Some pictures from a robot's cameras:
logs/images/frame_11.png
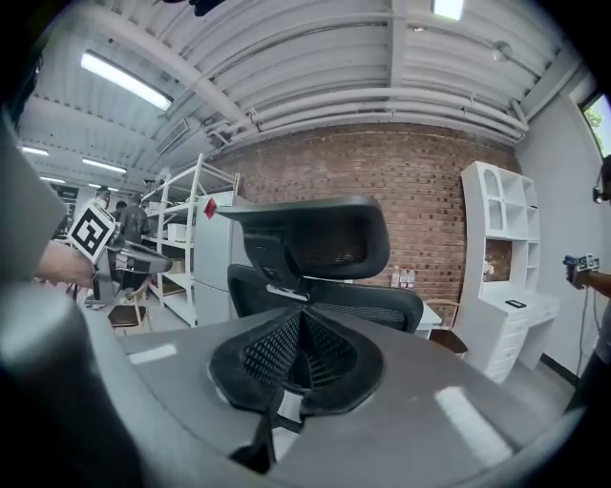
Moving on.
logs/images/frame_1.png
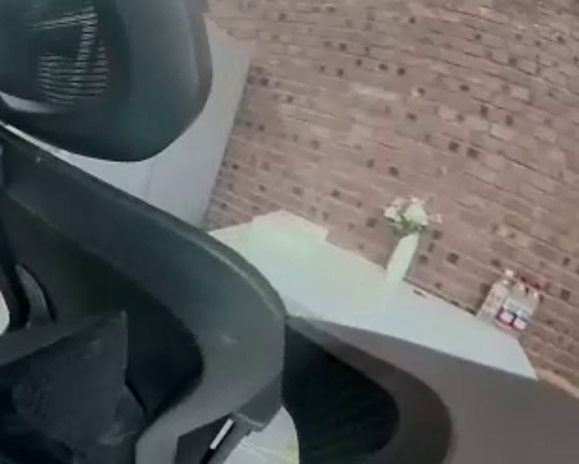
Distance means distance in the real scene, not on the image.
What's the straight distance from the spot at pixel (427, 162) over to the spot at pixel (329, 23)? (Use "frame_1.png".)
2.6 feet
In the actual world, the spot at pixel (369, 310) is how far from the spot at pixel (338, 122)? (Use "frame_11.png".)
6.4 feet
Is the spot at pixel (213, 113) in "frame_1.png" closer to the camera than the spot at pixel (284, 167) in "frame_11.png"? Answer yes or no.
Yes
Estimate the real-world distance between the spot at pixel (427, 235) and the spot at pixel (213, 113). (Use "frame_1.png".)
3.5 feet
